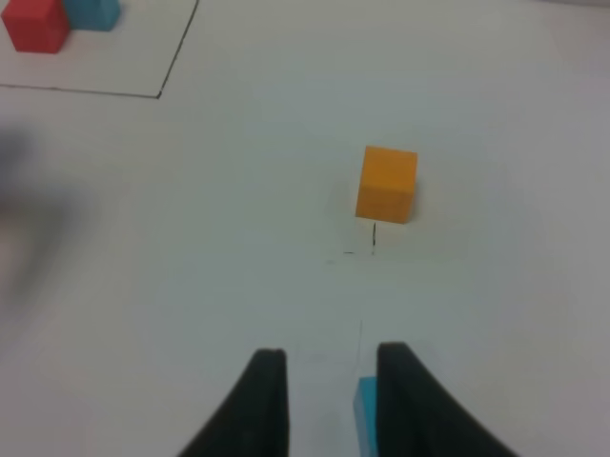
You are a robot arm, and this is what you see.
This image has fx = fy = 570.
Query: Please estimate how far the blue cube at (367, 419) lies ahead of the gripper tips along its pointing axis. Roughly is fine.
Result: 161 millimetres
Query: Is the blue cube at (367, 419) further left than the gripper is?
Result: no
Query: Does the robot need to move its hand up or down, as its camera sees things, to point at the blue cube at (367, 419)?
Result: down
